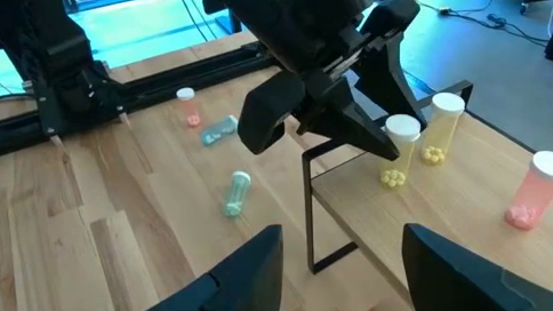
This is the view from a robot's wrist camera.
How far does the surface at (11, 240) lie from the point of view of this shot? Answer: The camera is 0.489 m from the surface at (11, 240).
How far is the surface at (501, 33) from me, looking through this camera? Answer: Its depth is about 2.658 m.
Of the two, the surface at (453, 39) and the surface at (137, 128), which one is farther back? Answer: Probably the surface at (453, 39).
Camera-wise, the surface at (27, 7) or the surface at (319, 127), which is closer? Answer: The surface at (319, 127) sits closer.
